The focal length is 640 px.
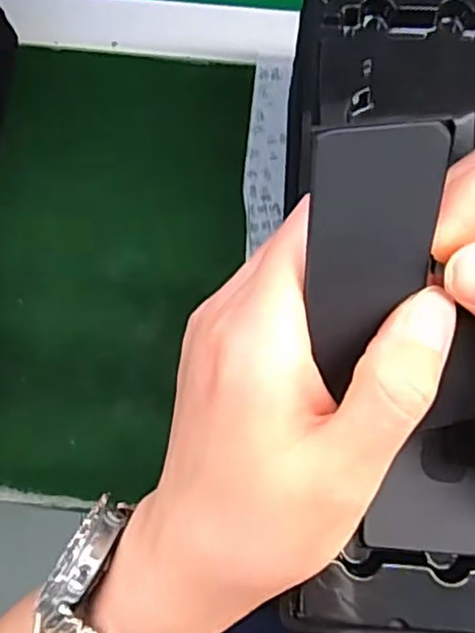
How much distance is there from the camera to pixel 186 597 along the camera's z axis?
19.4 centimetres

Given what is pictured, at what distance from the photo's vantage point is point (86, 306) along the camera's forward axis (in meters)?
0.41

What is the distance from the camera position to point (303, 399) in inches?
6.59

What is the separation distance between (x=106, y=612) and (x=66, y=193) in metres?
0.28

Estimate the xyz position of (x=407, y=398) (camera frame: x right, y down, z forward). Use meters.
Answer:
(0.041, 0.020, 0.157)

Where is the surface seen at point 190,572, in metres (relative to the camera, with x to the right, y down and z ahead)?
(-0.014, 0.076, 0.190)

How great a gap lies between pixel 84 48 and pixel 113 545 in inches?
13.32

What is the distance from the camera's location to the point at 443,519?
270mm

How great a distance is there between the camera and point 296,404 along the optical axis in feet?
0.54

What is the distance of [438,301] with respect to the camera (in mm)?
168

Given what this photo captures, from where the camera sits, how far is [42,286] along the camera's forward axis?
1.358 feet

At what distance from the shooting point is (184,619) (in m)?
0.20

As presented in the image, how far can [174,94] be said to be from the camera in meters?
0.43

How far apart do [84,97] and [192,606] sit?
343 millimetres

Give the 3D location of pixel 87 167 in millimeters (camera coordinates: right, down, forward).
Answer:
(-100, -99, 424)
